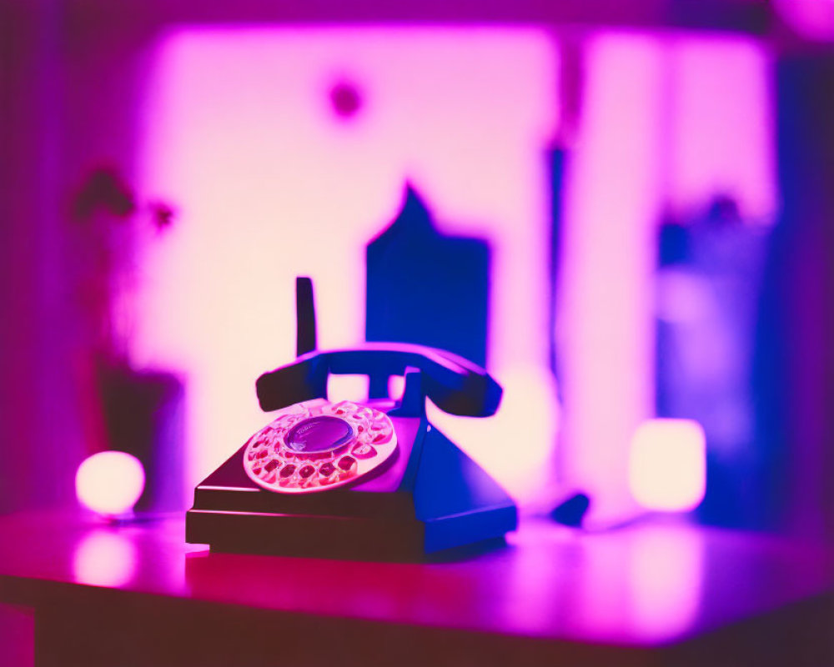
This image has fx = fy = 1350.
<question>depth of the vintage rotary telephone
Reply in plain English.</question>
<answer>From the lens, the vintage rotary telephone is about 101.4 cm away.</answer>
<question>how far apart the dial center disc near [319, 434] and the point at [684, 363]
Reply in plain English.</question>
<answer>The straight-line distance between the dial center disc near [319, 434] and the point at [684, 363] is 34.1 cm.</answer>
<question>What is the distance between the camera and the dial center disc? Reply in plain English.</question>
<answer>The dial center disc lies at roughly 105.7 cm from the camera.</answer>
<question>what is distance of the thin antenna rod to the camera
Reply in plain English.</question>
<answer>Looking through the camera, the thin antenna rod is about 118.5 cm away.</answer>
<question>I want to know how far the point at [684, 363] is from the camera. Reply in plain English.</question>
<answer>The camera sees the point at [684, 363] at a depth of 118.5 cm.</answer>
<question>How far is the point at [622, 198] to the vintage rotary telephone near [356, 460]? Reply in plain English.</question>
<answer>A string stretched from the point at [622, 198] to the vintage rotary telephone near [356, 460] would measure 36.8 cm.</answer>
